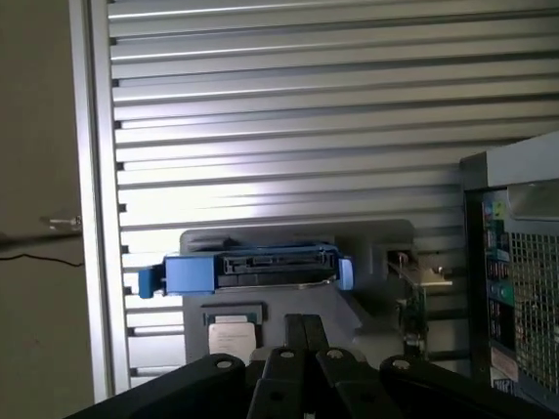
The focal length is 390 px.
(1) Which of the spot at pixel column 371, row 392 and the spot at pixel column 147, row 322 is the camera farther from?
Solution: The spot at pixel column 147, row 322
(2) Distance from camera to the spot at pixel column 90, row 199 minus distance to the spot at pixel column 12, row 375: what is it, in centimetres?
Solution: -87.8 centimetres
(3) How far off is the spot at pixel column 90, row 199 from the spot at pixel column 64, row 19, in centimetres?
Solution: 120.0 centimetres
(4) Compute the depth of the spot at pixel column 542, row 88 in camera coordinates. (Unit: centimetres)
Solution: 36.3 centimetres
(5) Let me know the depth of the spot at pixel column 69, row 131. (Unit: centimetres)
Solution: 124.2 centimetres
